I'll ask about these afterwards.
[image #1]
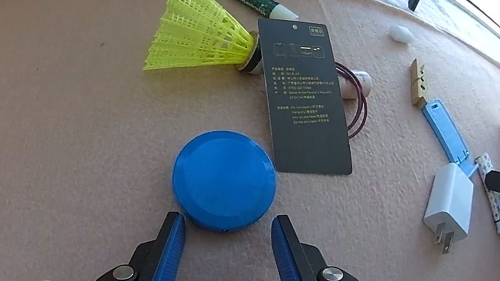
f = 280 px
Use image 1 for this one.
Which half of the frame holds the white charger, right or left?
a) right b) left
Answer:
a
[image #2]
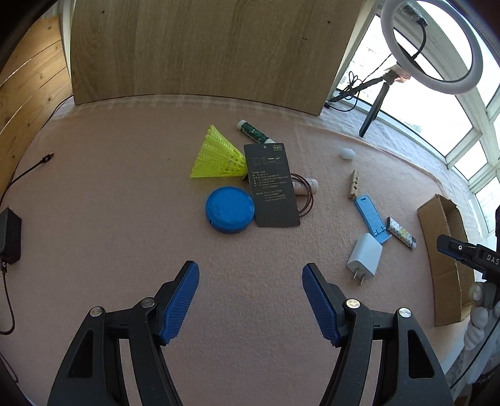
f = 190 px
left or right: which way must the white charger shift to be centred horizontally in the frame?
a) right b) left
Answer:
b
